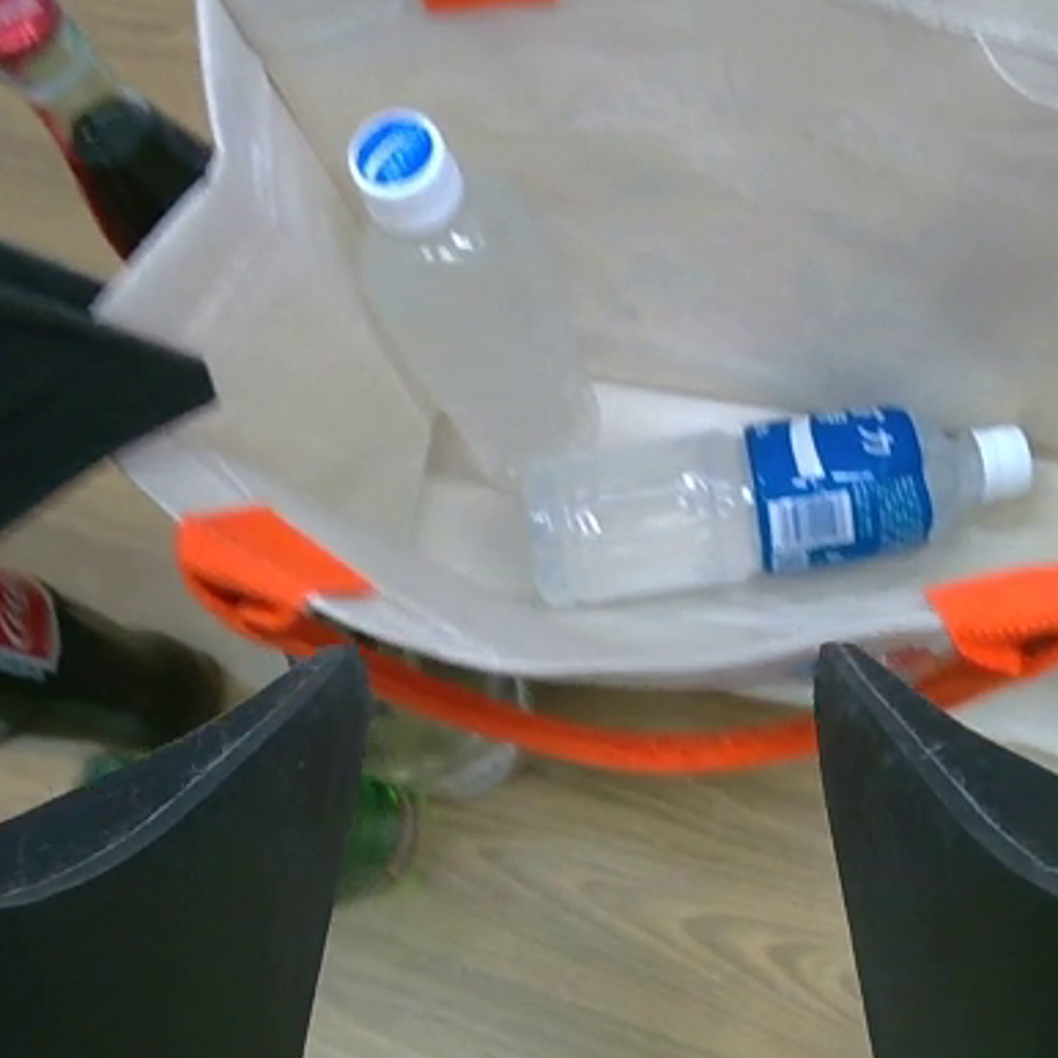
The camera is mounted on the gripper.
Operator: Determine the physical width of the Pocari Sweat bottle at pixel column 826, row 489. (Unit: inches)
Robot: around 2.4 in
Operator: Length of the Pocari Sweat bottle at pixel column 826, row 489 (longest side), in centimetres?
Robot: around 20.7 cm
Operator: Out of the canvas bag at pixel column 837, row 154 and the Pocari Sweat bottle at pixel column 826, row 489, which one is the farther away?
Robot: the Pocari Sweat bottle
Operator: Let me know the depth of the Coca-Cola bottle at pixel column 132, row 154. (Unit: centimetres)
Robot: around 35.4 cm
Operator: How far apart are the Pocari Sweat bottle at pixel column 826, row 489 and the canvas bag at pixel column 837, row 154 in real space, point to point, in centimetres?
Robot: around 13.1 cm
